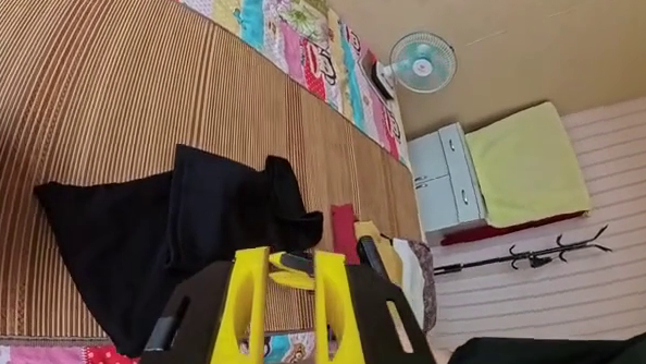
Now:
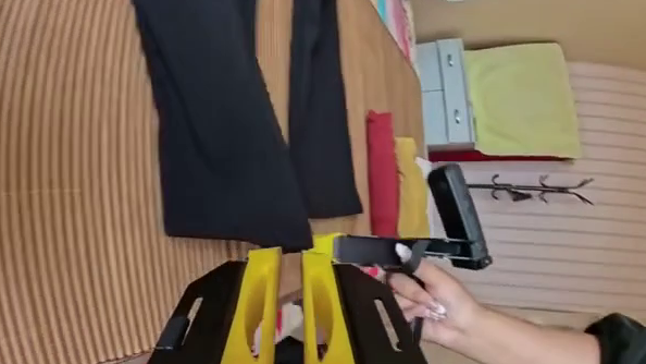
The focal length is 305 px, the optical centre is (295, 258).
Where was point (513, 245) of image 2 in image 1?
[542, 313]
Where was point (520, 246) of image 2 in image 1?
[549, 312]
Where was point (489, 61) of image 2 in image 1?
[489, 137]
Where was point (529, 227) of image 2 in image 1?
[554, 291]
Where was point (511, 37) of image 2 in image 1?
[502, 110]
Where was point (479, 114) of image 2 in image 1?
[486, 191]
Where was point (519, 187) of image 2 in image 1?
[537, 253]
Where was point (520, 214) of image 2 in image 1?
[543, 279]
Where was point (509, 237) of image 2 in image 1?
[536, 305]
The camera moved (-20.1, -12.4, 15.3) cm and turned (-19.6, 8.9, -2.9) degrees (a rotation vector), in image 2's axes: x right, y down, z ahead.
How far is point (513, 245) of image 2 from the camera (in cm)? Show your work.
In image 1: (542, 313)
Lens distortion: too large to triangulate
Depth ≈ 268.3 cm
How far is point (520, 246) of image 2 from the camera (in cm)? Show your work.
In image 1: (549, 312)
Lens distortion: too large to triangulate
Depth ≈ 265.1 cm
